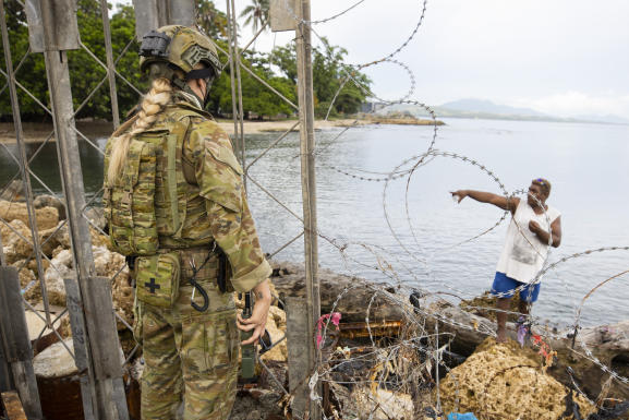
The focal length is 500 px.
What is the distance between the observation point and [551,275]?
9.15 meters

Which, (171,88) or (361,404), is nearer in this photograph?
(171,88)

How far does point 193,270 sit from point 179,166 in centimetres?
47

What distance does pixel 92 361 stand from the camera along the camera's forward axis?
10.8ft

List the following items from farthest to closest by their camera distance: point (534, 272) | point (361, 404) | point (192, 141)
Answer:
point (534, 272) > point (361, 404) > point (192, 141)

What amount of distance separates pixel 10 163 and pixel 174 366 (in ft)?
85.1

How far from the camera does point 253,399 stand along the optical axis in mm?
3465

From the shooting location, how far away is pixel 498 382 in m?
3.97

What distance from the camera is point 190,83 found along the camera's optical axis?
2409mm

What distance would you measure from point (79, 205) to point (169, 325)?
1100 millimetres

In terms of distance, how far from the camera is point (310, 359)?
300 centimetres

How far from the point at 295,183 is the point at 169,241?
1253 centimetres

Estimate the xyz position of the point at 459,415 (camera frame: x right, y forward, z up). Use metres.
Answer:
(0.95, 3.10, -1.35)

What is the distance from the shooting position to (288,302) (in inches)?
115

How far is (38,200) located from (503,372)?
1098 centimetres

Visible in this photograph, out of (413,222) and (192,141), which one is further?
(413,222)

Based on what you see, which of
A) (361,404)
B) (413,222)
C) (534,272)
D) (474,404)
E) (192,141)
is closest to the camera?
(192,141)

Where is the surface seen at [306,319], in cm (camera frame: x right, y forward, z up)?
(-4, 296, -66)

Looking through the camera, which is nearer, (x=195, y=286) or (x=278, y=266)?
(x=195, y=286)

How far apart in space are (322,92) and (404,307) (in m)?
2.19

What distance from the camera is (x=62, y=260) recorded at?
649cm

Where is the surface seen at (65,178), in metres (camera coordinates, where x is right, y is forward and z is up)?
(-1.43, 3.04, 0.17)

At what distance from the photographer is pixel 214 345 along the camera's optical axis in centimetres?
238
